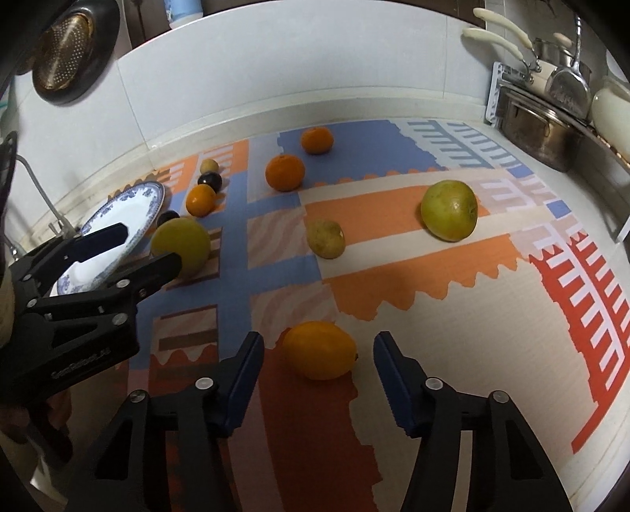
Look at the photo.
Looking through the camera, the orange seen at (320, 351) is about 11.5 centimeters away.
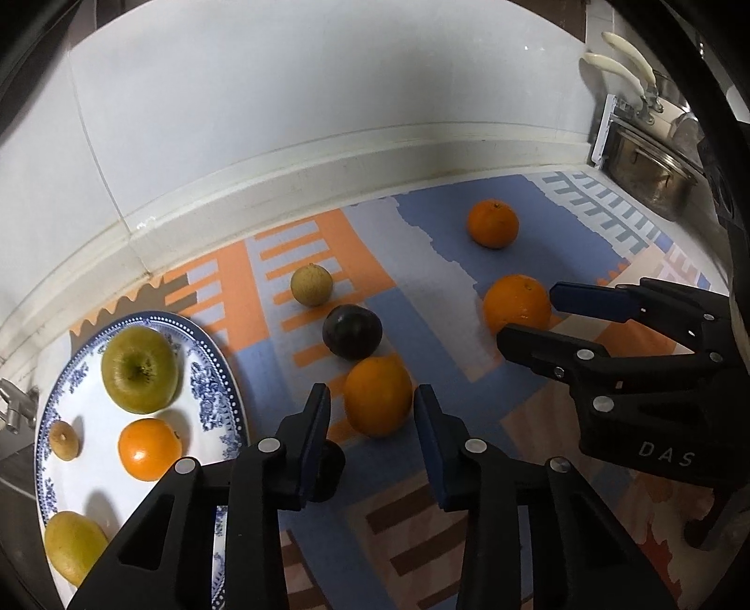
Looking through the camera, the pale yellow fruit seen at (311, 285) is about 16.5 centimeters away.
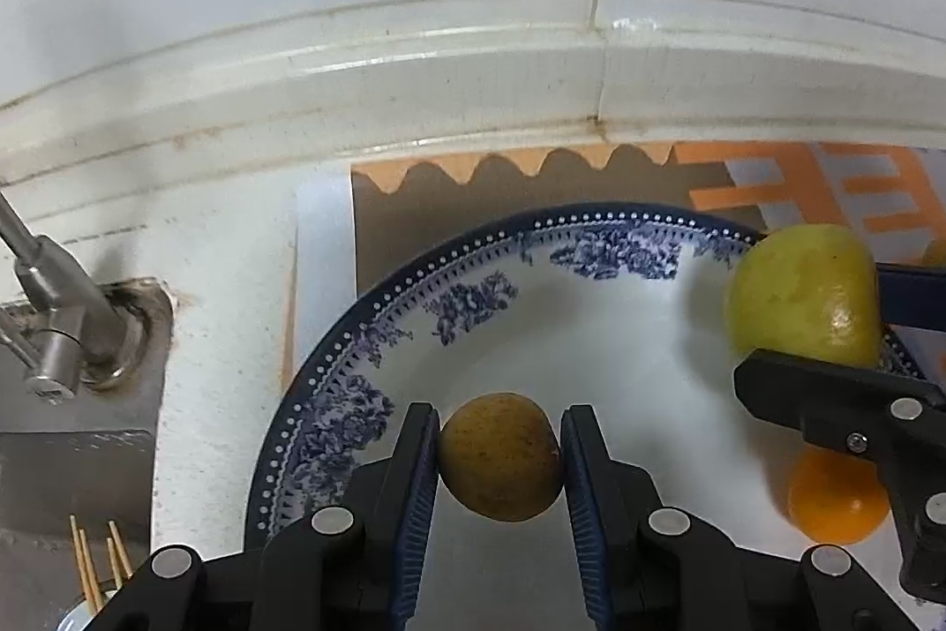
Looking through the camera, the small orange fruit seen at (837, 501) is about 11.2 centimeters away.
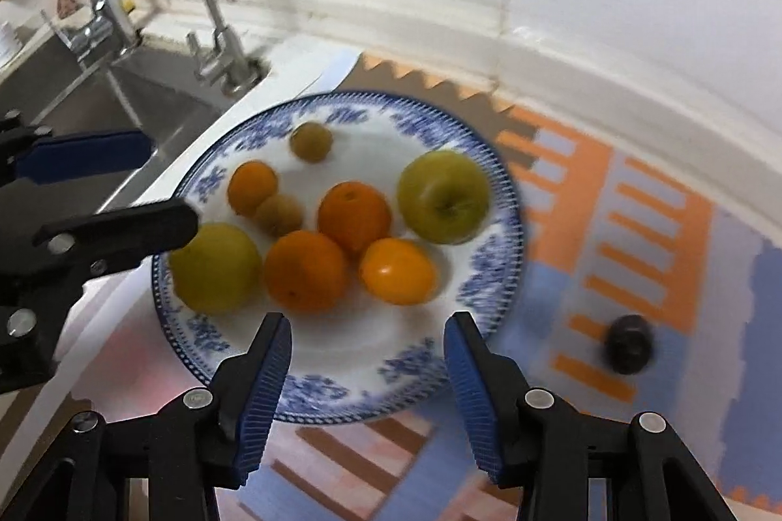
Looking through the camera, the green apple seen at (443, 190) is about 19.0 centimeters away.
